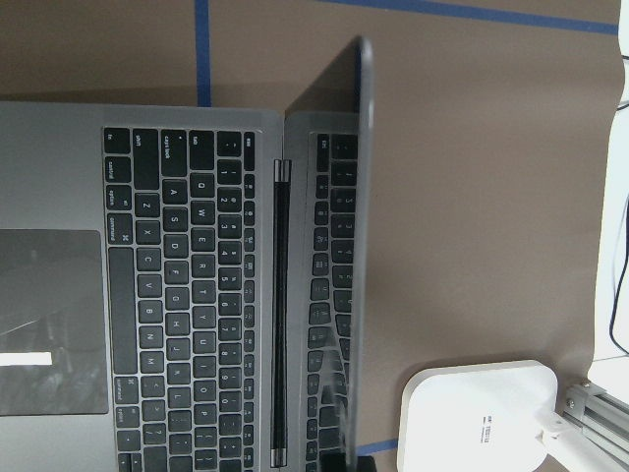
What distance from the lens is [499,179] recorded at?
16.00 inches

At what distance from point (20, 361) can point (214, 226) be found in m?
0.165

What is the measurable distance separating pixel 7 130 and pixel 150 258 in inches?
4.72

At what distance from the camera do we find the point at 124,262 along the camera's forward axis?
0.316 metres

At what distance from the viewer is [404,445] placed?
1.338ft

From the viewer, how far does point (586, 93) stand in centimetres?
41.6

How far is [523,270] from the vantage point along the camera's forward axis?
429mm

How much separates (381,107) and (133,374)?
0.278 meters

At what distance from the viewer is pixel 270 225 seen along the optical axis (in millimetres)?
333

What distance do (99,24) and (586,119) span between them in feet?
1.354

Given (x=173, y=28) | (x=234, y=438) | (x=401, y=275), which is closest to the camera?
(x=173, y=28)

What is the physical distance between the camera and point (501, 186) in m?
0.408

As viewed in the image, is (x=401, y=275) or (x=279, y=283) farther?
(x=401, y=275)

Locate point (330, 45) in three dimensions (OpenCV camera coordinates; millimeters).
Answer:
(12, -146, 348)

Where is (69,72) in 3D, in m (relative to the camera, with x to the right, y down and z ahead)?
(-0.163, -0.110, 0.303)

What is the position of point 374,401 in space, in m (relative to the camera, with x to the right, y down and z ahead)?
(0.054, 0.146, 0.408)

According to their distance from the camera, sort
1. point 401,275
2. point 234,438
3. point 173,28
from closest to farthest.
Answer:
1. point 173,28
2. point 234,438
3. point 401,275

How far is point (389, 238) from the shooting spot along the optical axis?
0.387m

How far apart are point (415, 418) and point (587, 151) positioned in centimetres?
29.3

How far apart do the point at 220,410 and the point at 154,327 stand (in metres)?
0.083

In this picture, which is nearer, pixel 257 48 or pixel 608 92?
pixel 257 48

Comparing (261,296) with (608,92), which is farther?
(608,92)

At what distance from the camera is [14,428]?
1.060 ft
